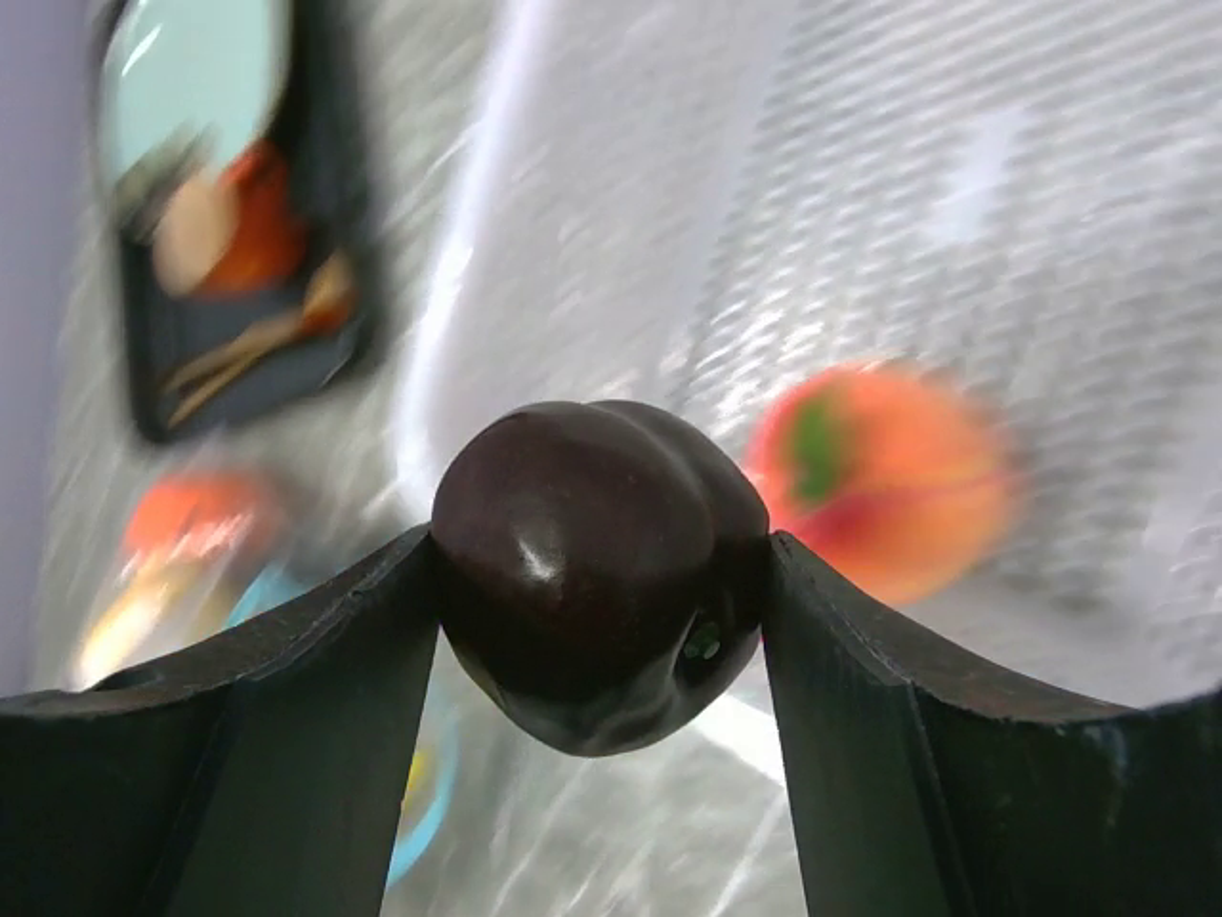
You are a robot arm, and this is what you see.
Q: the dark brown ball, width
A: 5.9 cm.
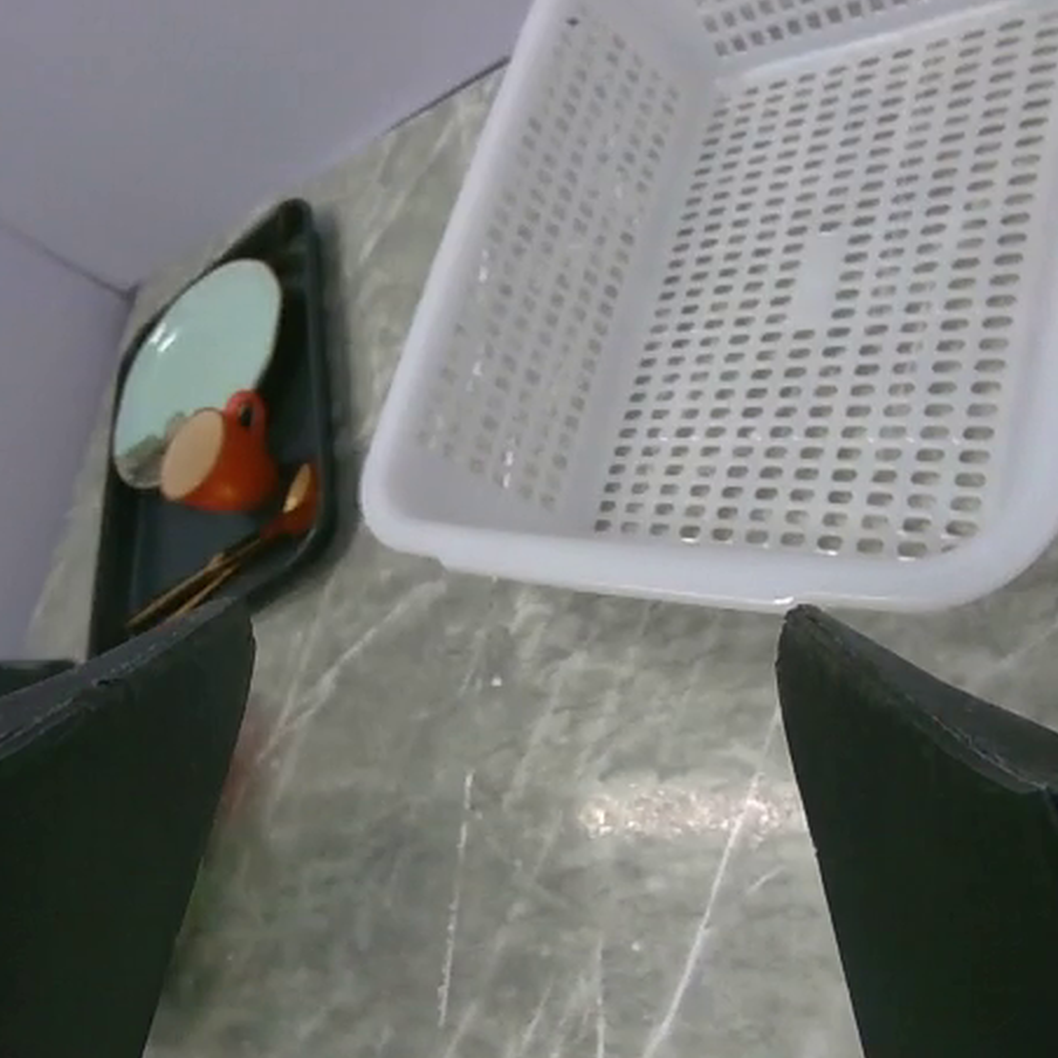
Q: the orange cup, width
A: 6.5 cm.
